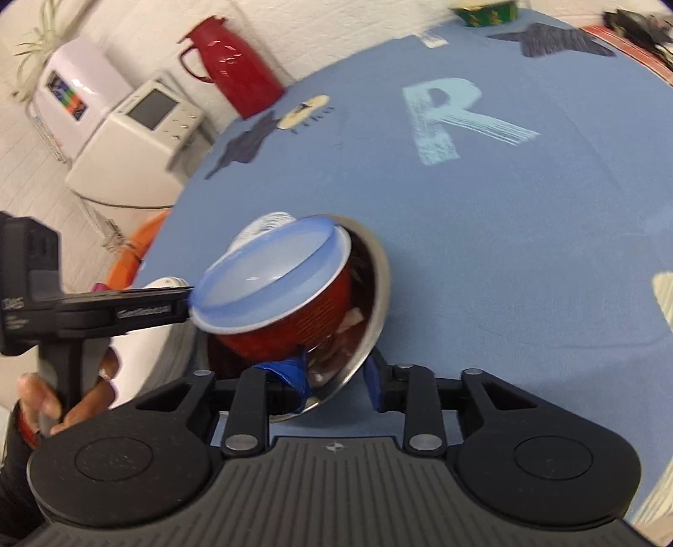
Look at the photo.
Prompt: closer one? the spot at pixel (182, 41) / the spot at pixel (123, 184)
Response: The spot at pixel (182, 41)

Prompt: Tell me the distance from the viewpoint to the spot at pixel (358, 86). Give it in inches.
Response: 19in

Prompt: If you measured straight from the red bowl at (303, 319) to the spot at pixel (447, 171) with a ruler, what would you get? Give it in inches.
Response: 8in

